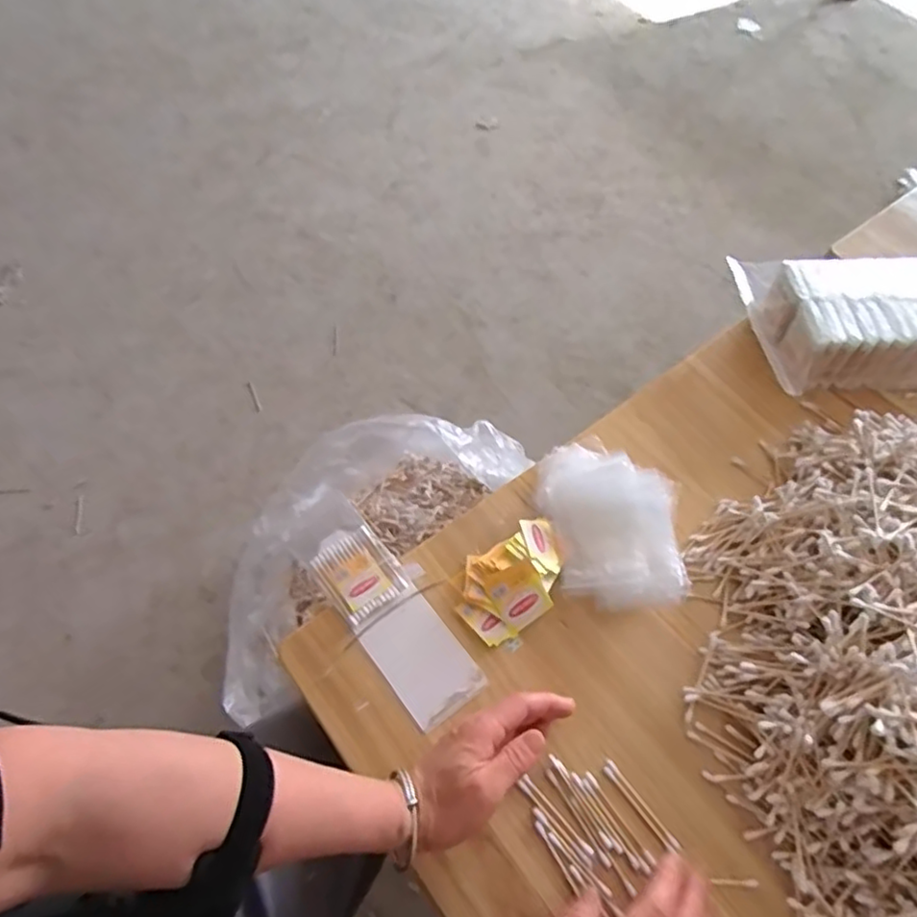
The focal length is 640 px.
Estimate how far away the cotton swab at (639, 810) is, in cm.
44.6
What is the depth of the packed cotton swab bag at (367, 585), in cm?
52.8
